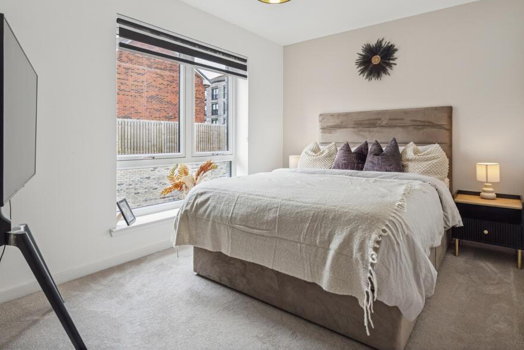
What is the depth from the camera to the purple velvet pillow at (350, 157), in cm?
297.1
